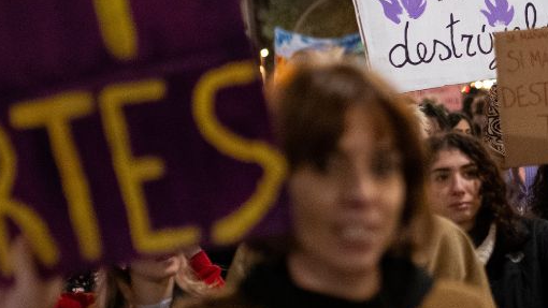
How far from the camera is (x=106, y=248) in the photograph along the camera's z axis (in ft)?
7.64

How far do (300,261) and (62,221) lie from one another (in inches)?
16.4

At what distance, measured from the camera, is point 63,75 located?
7.62 feet

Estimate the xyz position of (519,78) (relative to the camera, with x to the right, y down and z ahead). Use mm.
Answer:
(941, -288, 5230)

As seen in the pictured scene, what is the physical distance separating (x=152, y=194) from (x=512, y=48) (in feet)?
10.7

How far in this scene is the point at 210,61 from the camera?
2.27 metres

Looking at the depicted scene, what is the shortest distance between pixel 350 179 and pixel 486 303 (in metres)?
0.39

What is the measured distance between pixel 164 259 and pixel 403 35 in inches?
134

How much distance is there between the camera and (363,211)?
91.5 inches

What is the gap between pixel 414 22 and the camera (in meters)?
7.46

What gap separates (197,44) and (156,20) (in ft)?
0.26

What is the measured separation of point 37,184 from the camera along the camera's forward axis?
2.34 metres

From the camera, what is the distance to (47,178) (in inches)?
92.0

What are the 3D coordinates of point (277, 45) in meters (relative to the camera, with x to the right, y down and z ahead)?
(0.06, -1.71, 21.60)

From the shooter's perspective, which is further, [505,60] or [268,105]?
[505,60]

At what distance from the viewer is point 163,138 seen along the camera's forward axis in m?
2.30

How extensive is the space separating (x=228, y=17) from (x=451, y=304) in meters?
0.66

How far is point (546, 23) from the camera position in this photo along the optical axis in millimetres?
7359

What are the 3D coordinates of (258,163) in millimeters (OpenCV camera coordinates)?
(-26, 16, 2283)

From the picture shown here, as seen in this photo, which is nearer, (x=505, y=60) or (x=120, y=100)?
(x=120, y=100)

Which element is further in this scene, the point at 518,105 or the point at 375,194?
the point at 518,105
